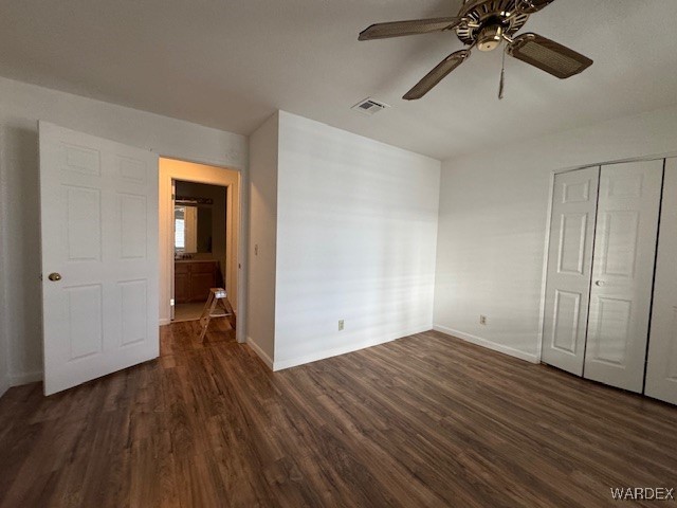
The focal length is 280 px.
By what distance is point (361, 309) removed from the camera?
3.29 metres

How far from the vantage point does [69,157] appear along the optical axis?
221 cm

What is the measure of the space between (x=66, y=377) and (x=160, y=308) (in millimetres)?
1656

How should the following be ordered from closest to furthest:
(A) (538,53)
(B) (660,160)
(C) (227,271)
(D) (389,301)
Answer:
1. (A) (538,53)
2. (B) (660,160)
3. (D) (389,301)
4. (C) (227,271)

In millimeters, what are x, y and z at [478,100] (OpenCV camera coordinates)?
(1135, -1246, 2256)

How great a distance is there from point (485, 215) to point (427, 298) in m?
1.37

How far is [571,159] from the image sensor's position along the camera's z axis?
2.79 meters

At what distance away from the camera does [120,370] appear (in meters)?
2.60

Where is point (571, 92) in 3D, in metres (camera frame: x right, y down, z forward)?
(1.77, -1.23, 2.12)

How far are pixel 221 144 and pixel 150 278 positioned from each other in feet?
5.23

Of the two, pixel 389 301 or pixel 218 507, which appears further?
pixel 389 301

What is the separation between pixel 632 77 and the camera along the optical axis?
190 cm

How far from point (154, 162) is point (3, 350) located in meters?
1.93

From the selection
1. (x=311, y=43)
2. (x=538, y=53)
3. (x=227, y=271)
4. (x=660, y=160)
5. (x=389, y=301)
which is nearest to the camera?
(x=538, y=53)

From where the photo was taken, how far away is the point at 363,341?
11.0 feet

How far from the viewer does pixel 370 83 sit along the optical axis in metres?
2.07

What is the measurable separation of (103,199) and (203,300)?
332 cm

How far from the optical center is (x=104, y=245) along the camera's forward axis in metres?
2.43

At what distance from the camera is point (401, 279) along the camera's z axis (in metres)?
3.69

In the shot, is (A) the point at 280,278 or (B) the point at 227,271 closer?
(A) the point at 280,278

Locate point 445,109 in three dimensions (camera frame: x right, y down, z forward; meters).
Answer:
(0.94, -1.27, 2.44)

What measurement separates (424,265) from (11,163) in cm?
429

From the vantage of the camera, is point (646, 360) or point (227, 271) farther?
point (227, 271)
